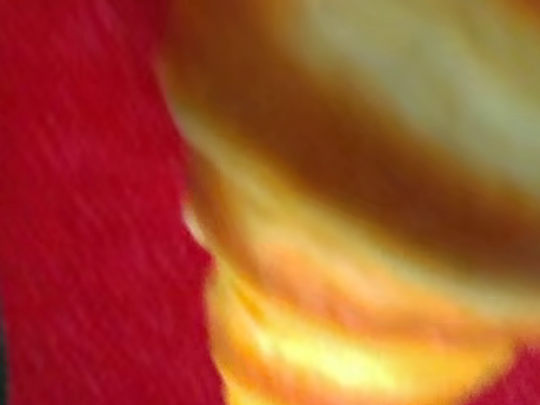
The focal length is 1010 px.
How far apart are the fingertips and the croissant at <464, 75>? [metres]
0.029
